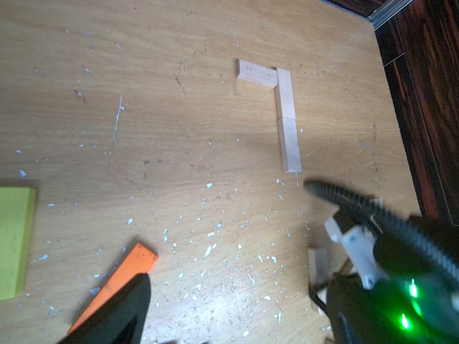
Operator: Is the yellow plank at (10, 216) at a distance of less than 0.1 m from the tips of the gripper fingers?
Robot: no
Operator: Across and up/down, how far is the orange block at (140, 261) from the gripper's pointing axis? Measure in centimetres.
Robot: Move 10.1 cm to the left and 8.4 cm down.
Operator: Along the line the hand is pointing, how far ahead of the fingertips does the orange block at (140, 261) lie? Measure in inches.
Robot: 3.3 in ahead.
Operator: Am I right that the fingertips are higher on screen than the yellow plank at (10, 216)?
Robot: No.
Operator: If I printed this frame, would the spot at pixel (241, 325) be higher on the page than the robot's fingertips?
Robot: No.
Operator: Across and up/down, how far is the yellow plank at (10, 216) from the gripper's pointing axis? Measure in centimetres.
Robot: The sideways and vertical offset from the gripper's axis to the yellow plank at (10, 216) is 20.0 cm to the left and 2.2 cm down.
